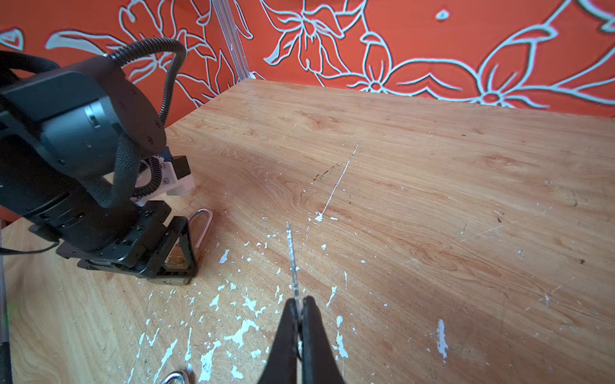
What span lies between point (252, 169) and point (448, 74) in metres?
0.437

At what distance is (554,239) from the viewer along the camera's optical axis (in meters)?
0.230

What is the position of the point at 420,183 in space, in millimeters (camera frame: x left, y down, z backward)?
(-175, -3, -315)

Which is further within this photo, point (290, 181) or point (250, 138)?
point (250, 138)

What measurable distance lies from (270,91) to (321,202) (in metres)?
0.461

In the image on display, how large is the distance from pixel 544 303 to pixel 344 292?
17.8 cm

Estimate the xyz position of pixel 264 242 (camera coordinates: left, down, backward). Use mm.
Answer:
(49, 74, -298)

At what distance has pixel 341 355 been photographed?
7.83 inches

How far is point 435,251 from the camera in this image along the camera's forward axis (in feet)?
0.805

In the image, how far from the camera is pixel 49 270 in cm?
34.1

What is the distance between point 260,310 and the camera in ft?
0.784

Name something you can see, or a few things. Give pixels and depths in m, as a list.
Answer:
- lock (202, 221): 0.349 m
- thin key (292, 259): 0.258 m

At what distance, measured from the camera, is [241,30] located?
71.4 centimetres

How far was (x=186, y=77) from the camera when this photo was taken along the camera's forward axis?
0.680 meters

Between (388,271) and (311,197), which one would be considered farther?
(311,197)

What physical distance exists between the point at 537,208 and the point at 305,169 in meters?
0.307

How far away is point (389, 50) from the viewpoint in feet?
1.576
